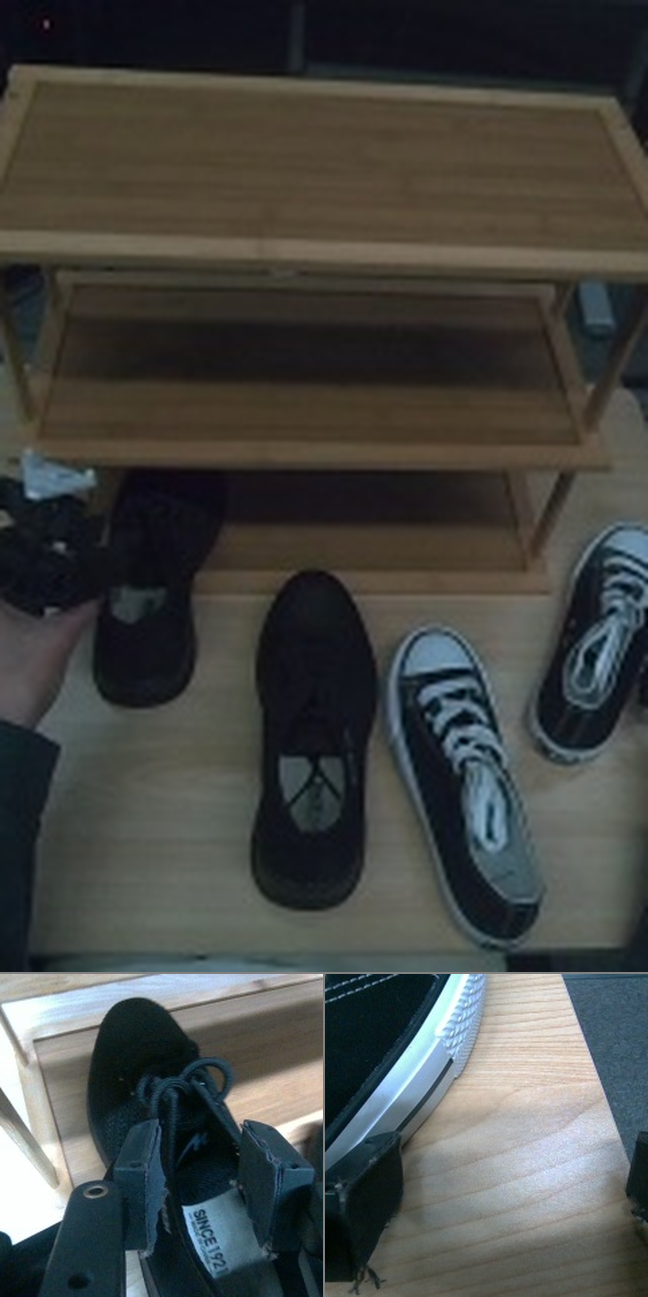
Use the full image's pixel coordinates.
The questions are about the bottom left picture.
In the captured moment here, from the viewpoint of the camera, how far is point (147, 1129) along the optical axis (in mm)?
97

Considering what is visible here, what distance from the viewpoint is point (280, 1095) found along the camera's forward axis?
11.34 inches

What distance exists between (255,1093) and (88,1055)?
0.579 ft

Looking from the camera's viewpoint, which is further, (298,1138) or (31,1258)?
(298,1138)

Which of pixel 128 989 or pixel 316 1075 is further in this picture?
pixel 128 989

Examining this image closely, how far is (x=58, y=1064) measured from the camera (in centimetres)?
30.1

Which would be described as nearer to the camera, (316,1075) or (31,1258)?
(31,1258)

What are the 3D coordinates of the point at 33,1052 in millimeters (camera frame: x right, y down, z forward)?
(-132, -85, 306)

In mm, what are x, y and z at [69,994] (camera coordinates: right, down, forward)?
(-113, -173, 362)

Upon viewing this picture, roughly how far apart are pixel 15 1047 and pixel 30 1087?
45 millimetres

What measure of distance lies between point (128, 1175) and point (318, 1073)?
0.984 ft

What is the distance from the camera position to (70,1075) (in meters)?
0.29

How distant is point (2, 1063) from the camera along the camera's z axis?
299 mm

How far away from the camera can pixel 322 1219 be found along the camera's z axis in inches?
2.53

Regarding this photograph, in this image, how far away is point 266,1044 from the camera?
327mm

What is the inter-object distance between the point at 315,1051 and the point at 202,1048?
0.13 m

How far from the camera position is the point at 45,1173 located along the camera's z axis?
0.671ft
